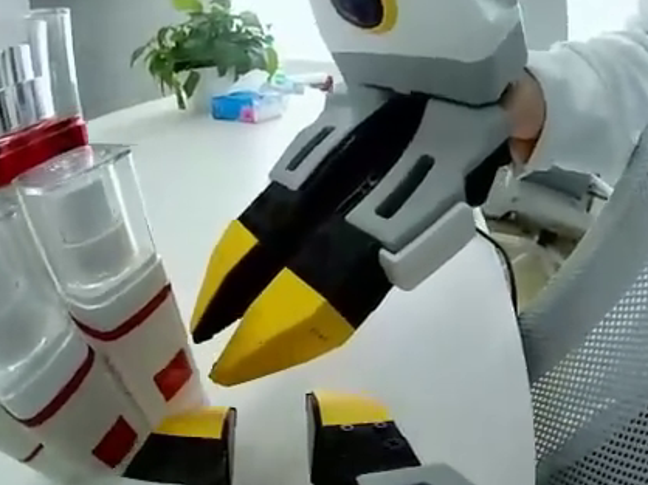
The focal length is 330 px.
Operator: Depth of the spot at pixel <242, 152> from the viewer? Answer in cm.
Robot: 46.4cm.
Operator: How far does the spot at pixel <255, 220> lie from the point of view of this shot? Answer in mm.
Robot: 124mm.
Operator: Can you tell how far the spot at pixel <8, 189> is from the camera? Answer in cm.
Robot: 5.5cm.
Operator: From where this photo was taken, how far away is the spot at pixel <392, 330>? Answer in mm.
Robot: 186mm.
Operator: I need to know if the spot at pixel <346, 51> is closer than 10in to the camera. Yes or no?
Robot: Yes.
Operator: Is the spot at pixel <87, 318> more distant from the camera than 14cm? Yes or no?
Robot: No.
